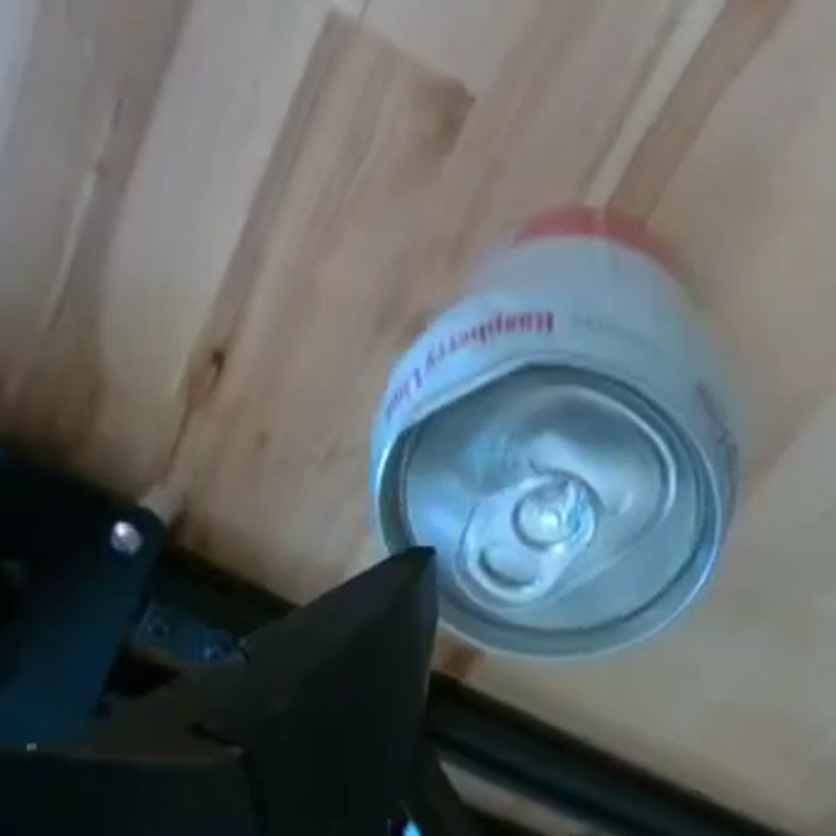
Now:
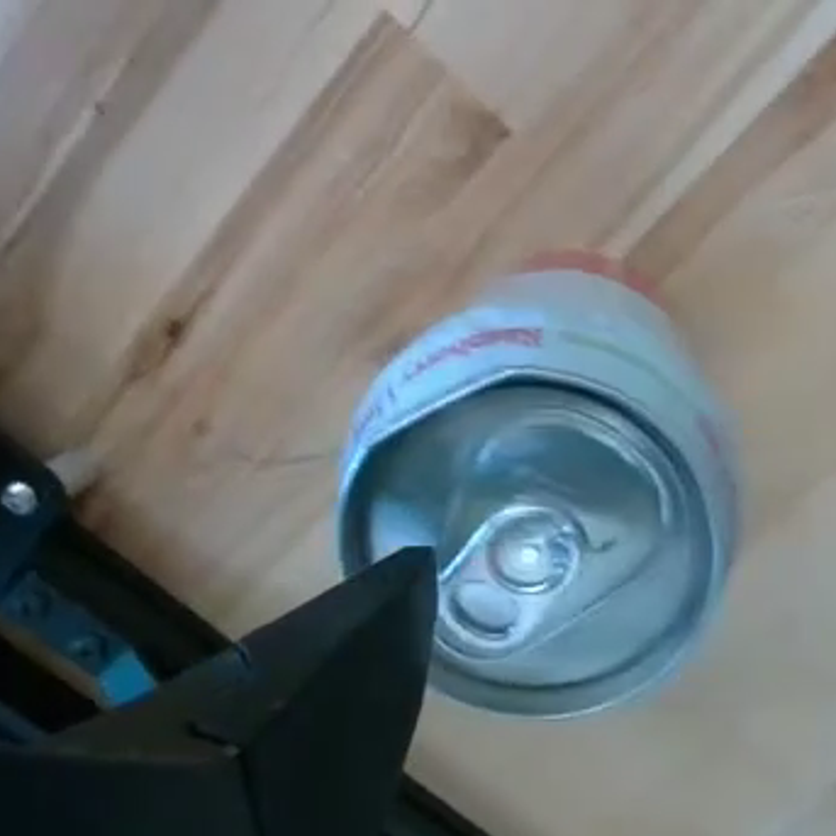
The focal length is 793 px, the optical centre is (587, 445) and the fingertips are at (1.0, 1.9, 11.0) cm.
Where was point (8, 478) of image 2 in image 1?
[112, 522]
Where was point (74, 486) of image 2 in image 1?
[168, 517]
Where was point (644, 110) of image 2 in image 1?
[599, 45]
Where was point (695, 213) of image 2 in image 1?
[670, 136]
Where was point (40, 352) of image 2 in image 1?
[107, 404]
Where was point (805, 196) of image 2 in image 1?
[774, 93]
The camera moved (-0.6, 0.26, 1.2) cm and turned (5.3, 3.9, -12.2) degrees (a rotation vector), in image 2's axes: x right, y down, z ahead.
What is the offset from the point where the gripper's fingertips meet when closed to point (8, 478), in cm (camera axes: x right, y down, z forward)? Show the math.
Same point in image 1: (112, 522)
Lens distortion: small
Without the rotation = (112, 522) rotated by (-5.3, -3.9, 12.2) degrees = (18, 487)
Shift in x = 18 - 8 = 10 px
Pixels from centre = 18 - 587 = -569 px
Depth = (focal length · move right - pixels from centre · move ahead) / shift = (793 · (-0.6) - (-569) · 1.2) / 10 = (-475.8 - (-682.8)) / 10 = 207 / 10 = 20.7 cm
Right of the camera ≈ -15.3 cm
Down from the camera ≈ 0.9 cm
Offset = (right, down, depth) - fingertips = (-15.3, 0.9, 20.7) - (1.0, 1.9, 11.0) = (-16.3, -1.0, 9.7) cm
If I closed now, would that point be between the fingertips? no
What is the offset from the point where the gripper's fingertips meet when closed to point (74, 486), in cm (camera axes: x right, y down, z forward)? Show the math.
Same point in image 1: (168, 517)
Lens distortion: small
Without the rotation = (168, 517) rotated by (-5.3, -3.9, 12.2) degrees = (79, 495)
Shift in y = 495 - 486 = 9 px, too small to triangulate
Estimated depth ≈ 22.8 cm
Right of the camera ≈ -15.0 cm
Down from the camera ≈ 1.2 cm
Offset = (right, down, depth) - fingertips = (-15.0, 1.2, 22.8) - (1.0, 1.9, 11.0) = (-16.0, -0.7, 11.8) cm
If I closed now, would that point be between the fingertips? no
